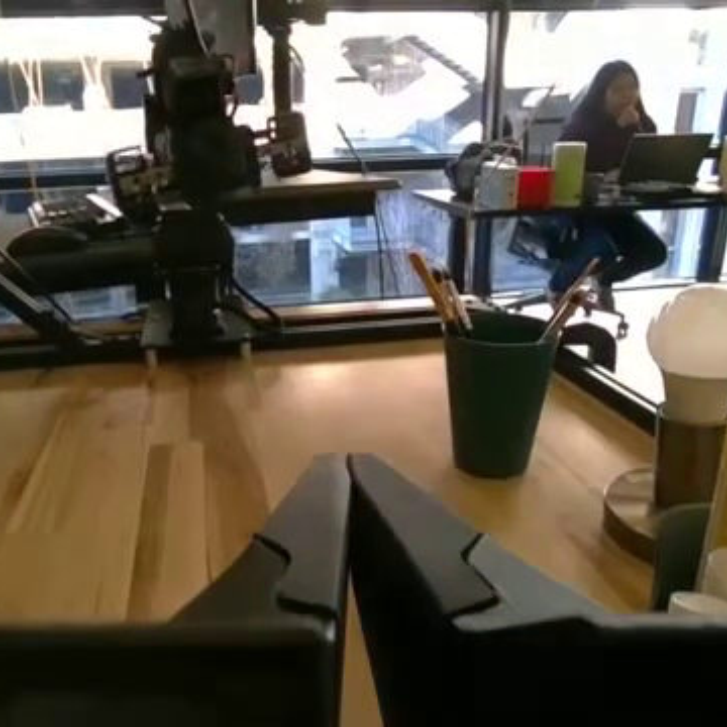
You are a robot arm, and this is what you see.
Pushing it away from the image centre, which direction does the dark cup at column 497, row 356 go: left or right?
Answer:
right
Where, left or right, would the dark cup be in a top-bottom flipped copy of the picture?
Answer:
right
